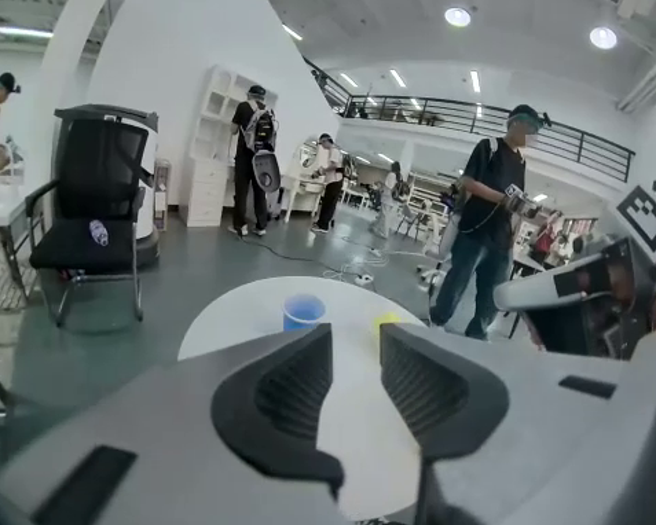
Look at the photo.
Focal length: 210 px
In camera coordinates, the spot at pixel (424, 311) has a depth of 191.1 centimetres.
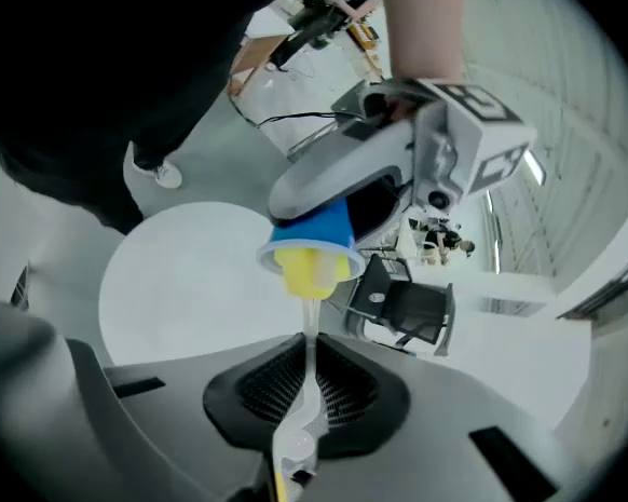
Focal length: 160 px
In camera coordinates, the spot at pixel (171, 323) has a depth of 23.0 centimetres.
